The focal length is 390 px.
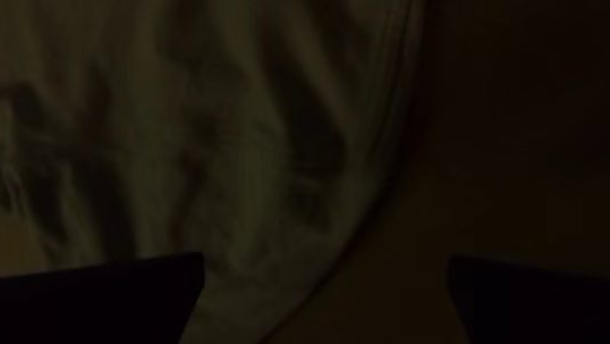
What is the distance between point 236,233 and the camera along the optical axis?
167 mm

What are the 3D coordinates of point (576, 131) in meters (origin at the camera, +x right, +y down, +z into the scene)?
(0.110, -0.016, 0.130)

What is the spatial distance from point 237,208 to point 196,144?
0.104 ft

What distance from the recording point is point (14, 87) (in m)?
0.171

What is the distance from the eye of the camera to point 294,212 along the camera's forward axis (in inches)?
6.19

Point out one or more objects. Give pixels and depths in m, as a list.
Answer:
- sleeve (239, 236): 0.167 m

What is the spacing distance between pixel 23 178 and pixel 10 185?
1.7cm

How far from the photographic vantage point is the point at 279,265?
0.168 metres

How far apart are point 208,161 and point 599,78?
0.550 feet

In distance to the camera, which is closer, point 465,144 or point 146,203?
point 465,144

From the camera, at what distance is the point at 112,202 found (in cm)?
17.4

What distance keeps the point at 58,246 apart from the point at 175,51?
0.125 metres

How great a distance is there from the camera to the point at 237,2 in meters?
0.138

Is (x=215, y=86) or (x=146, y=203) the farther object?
(x=146, y=203)

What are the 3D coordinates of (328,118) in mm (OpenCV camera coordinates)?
(8, -19, 141)

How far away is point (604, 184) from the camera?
0.436 ft

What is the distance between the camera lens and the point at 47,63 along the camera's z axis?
0.163m
